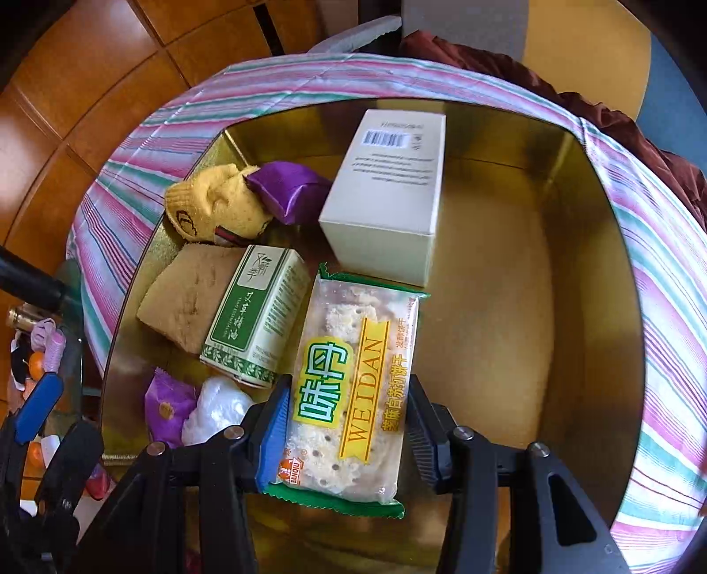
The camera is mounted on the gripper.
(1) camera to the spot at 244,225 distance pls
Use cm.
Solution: 15.7 cm from the camera.
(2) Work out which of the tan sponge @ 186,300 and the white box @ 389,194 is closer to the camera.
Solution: Looks like the white box.
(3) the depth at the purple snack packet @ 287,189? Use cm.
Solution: About 13.4 cm.
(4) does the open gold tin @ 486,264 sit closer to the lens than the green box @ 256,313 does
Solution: No
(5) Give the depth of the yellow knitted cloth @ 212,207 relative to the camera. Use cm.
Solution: Roughly 14.7 cm.
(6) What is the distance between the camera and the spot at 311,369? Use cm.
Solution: 10.9 cm, roughly.
